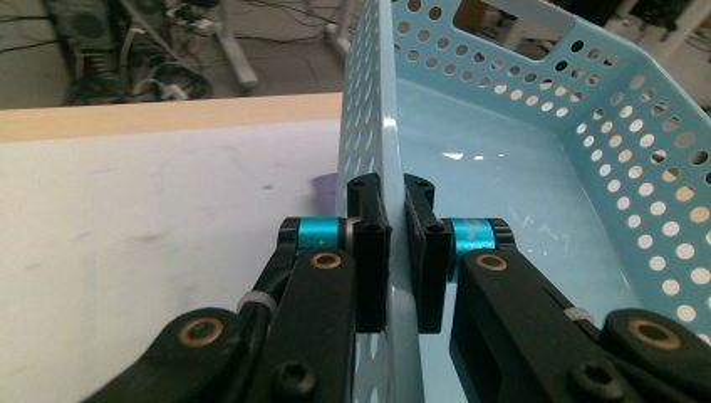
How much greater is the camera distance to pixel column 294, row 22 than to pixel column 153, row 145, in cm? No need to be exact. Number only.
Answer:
175
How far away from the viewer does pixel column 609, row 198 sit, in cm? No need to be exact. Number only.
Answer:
25
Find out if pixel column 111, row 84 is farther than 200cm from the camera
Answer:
No.
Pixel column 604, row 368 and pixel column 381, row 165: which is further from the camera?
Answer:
pixel column 381, row 165
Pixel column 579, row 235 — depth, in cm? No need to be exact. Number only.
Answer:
24
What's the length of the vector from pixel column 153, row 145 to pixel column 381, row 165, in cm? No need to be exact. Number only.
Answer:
32
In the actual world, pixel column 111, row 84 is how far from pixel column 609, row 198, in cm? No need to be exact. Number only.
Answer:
158
